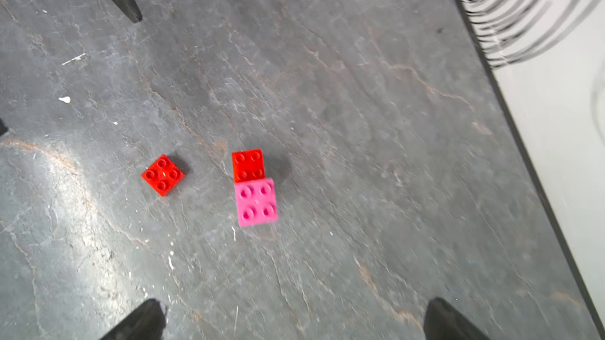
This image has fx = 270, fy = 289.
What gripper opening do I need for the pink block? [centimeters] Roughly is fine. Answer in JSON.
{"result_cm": 3}
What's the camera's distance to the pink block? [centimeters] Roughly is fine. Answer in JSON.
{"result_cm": 22}
